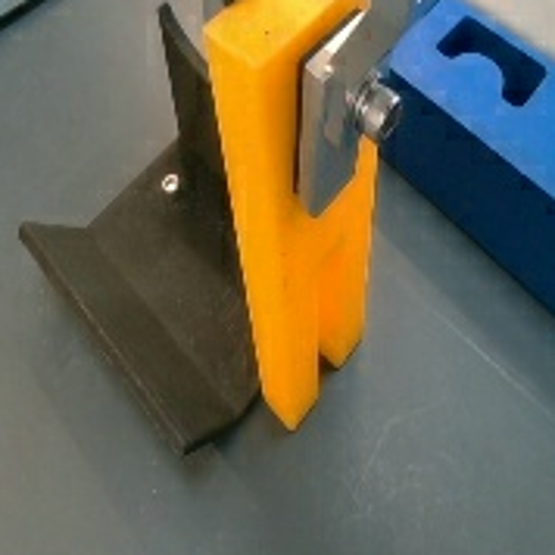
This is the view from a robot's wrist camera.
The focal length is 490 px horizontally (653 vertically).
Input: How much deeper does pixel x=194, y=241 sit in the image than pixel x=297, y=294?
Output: ~0.080 m
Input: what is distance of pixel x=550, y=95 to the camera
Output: ~0.243 m
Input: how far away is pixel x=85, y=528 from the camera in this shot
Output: ~0.212 m
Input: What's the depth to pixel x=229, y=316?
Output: ~0.243 m
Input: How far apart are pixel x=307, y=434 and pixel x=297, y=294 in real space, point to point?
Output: ~0.069 m
